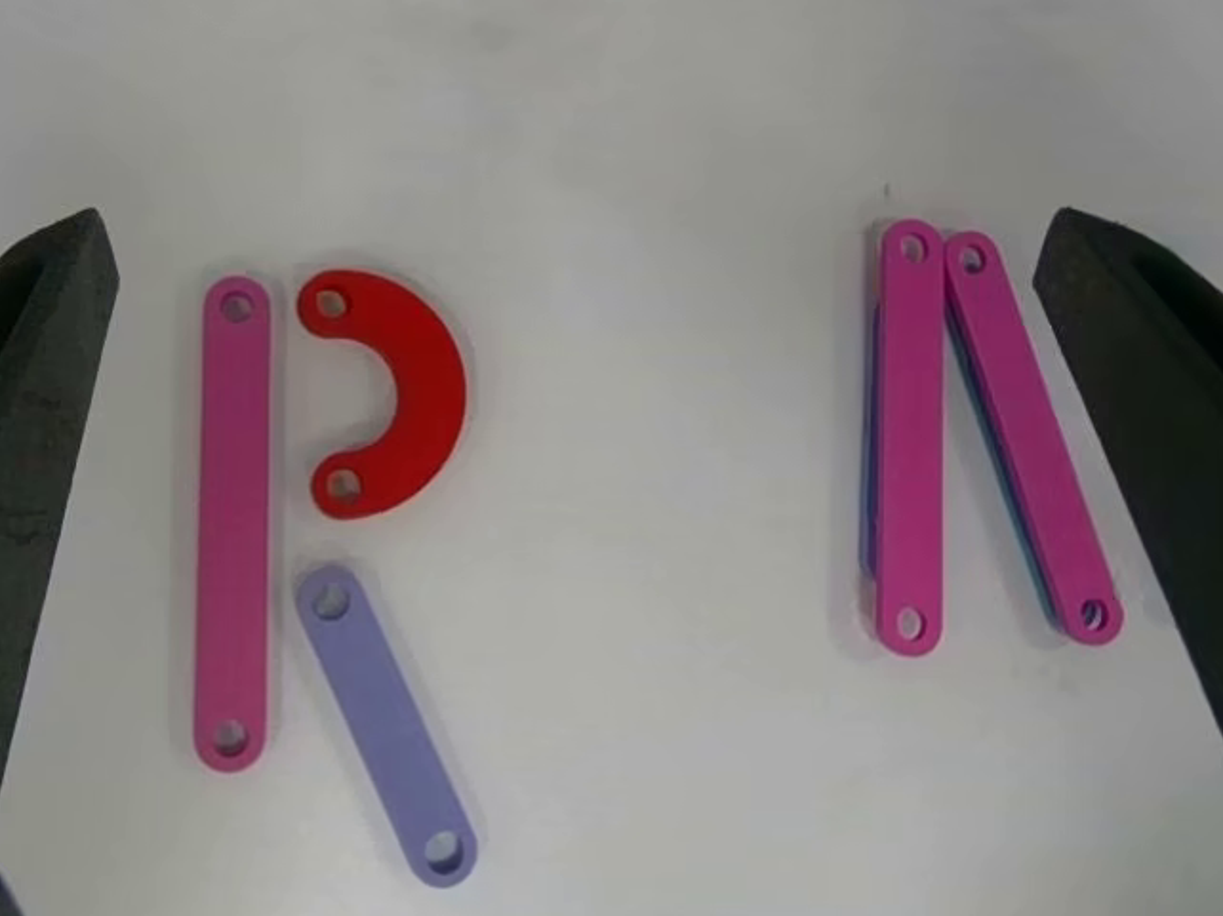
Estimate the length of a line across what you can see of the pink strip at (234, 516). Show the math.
Physical size: about 12.9 cm
Endpoints: (229, 770), (240, 277)
Apparent size = sqrt((240 - 229)^2 + (770 - 277)^2) = 493 px
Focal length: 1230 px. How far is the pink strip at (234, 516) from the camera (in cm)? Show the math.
Depth = focal length * physical size / apparent size = 1230 * 12.9 / 493 = 32.2 cm
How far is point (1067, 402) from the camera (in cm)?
39.0
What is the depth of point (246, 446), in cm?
32.9
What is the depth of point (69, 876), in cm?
30.3
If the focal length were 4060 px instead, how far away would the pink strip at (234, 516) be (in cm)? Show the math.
Depth = focal length * physical size / apparent size = 4060 * 12.9 / 493 = 106.2 cm
